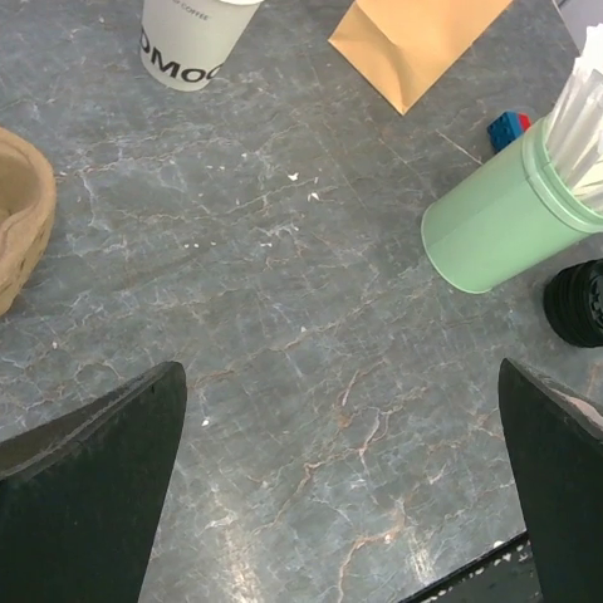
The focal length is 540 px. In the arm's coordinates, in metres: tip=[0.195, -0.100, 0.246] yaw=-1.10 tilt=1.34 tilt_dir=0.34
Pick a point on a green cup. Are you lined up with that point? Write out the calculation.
Green cup: at (509, 219)
Where the gripper would land if lowered straight down: (160, 472)
Gap right in the picture: about 0.234 m
Gap up in the picture: about 0.203 m
Picture right, in the arm's axes = (cos(yaw), sin(yaw)) = (cos(-1.10), sin(-1.10)) = (0.454, -0.891)
Picture up, in the arm's axes = (-sin(yaw), cos(yaw)) = (0.891, 0.454)
Move = gap right * picture right + gap up * picture up = 0.234 * (0.454, -0.891) + 0.203 * (0.891, 0.454) = (0.287, -0.116) m
Target = tip + move = (0.195, -0.100) + (0.287, -0.116) = (0.482, -0.216) m
Length of the move = sqrt(0.287^2 + (-0.116)^2) = 0.310 m
Lined up (within 0.02 m)? 0.310 >= 0.02, so no
